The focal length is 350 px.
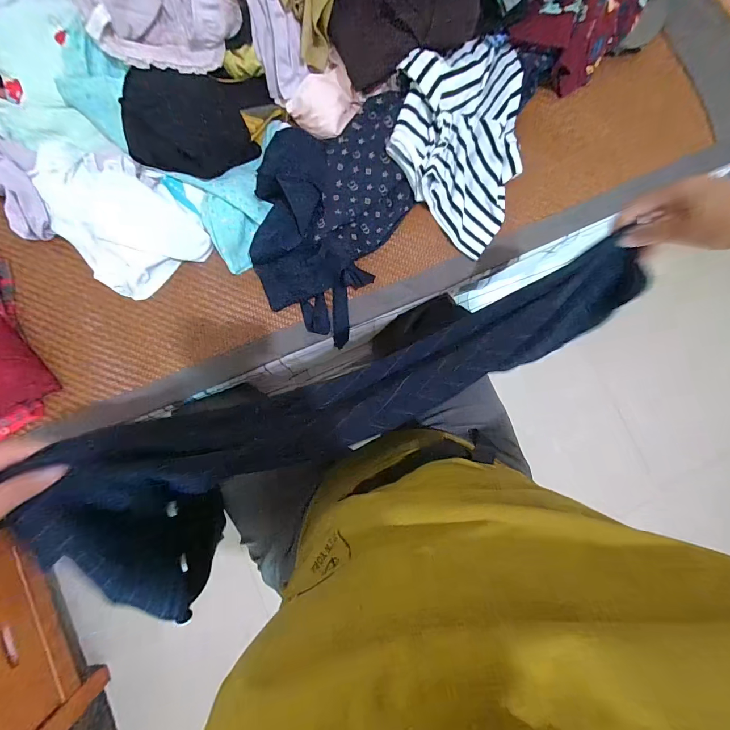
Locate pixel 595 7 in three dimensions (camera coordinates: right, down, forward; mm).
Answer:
(359, -557, 552)

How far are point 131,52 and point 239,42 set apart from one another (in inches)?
6.13

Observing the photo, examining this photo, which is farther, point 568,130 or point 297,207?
point 568,130

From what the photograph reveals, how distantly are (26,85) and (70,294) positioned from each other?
343 millimetres

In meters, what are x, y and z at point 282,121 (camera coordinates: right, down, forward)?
(-0.136, -0.401, 0.584)

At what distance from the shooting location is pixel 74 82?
1.777 feet

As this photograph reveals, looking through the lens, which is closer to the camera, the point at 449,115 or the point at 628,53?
the point at 449,115

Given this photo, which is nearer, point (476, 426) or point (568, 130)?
point (476, 426)

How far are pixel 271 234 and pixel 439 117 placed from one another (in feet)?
1.037

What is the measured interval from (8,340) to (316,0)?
2.202 ft

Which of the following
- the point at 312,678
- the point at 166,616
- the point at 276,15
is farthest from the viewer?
the point at 276,15

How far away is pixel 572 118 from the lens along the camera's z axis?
26.04 inches

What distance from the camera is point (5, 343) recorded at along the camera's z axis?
51.6 cm

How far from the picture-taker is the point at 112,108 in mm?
545

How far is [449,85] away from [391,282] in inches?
11.93

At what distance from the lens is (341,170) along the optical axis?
0.557 m

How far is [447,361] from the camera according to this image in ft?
1.971

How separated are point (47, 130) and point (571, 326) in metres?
0.883

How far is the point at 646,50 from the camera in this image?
64.1cm

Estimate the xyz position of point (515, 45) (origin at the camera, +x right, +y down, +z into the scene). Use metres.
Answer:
(0.241, -0.511, 0.567)

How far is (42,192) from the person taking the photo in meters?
0.530

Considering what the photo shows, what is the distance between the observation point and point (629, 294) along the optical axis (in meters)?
0.422

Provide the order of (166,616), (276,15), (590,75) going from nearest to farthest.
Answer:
(166,616) → (276,15) → (590,75)
